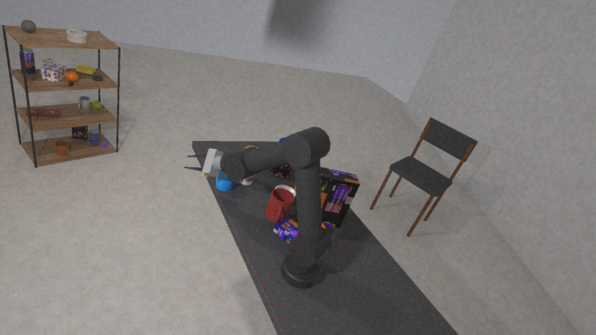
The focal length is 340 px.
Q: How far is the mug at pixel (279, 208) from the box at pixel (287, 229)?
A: 7.3 cm
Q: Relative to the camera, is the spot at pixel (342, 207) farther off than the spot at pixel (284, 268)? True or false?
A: true
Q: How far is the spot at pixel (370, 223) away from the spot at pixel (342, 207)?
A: 174.2 cm
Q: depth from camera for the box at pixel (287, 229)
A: 111.9 cm
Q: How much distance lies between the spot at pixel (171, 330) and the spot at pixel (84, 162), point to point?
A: 147.9 cm
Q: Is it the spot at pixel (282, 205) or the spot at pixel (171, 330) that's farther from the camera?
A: the spot at pixel (171, 330)
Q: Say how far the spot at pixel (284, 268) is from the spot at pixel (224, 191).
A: 39.9 cm
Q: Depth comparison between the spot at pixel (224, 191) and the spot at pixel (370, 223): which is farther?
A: the spot at pixel (370, 223)
